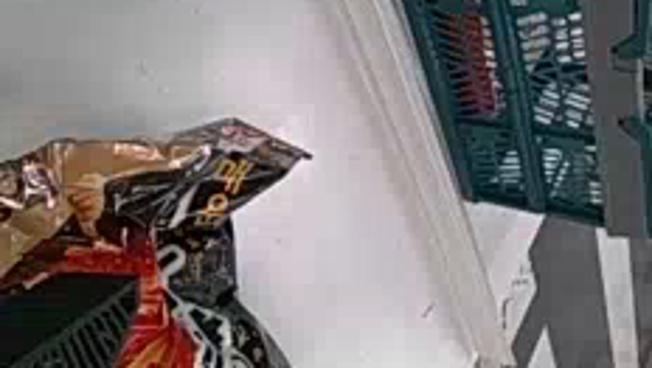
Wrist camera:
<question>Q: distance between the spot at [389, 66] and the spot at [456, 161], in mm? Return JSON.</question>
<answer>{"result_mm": 164}</answer>
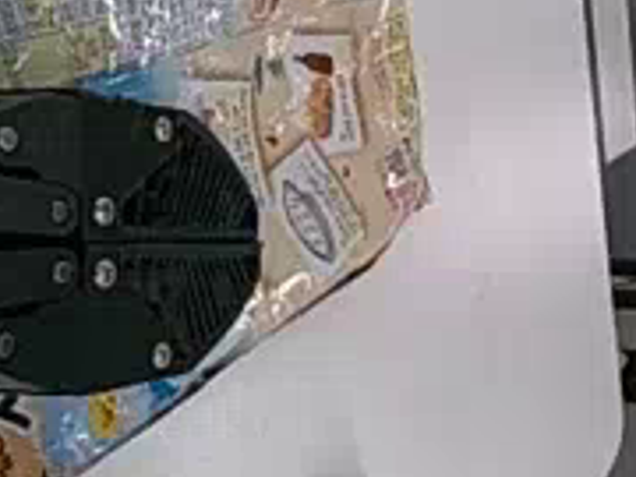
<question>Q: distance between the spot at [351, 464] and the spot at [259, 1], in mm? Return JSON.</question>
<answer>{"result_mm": 183}</answer>
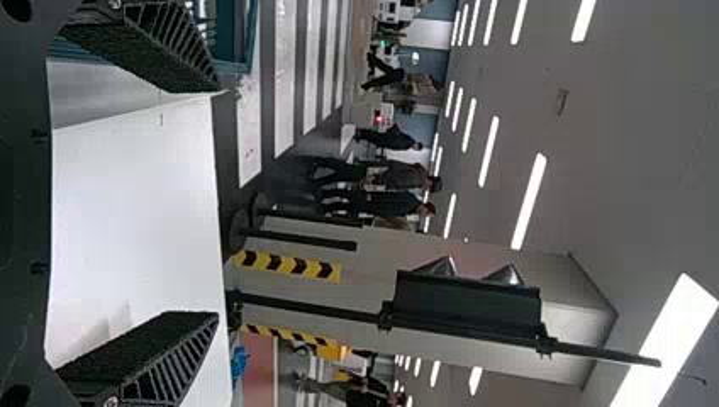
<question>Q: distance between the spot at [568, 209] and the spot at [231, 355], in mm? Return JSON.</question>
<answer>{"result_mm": 3146}</answer>
